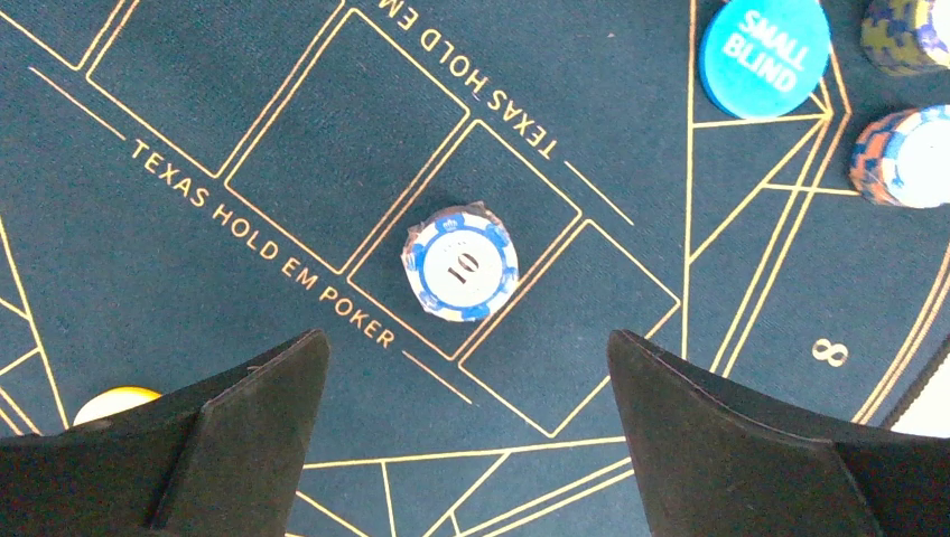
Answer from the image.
Prompt: Where is the blue disc located at (766, 39) left-right relative to the gripper fingers, and how far?
A) 116 mm left
B) 116 mm right
Response: B) 116 mm right

Prompt: find the forward offset of the blue disc located at (766, 39) from the fingertips along the approach axis
A) 109 mm
B) 205 mm
Response: A) 109 mm

